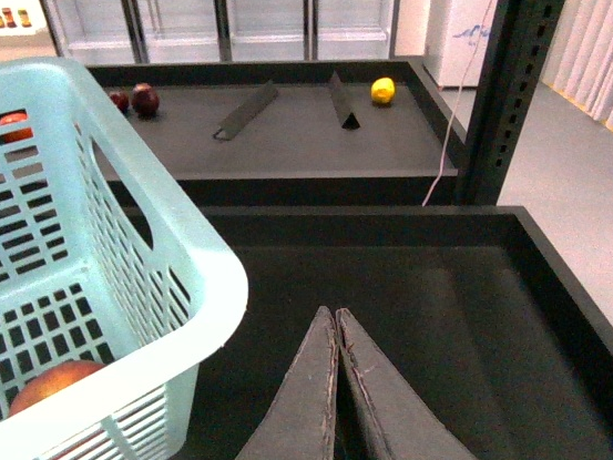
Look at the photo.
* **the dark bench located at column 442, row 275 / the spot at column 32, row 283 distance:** 568 mm
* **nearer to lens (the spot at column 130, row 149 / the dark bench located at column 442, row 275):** The spot at column 130, row 149
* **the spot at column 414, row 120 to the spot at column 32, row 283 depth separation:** 780 mm
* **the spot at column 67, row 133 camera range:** 325 mm
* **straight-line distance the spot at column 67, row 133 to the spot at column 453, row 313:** 548 mm
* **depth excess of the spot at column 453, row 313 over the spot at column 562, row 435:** 150 mm
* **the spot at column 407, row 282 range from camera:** 700 mm
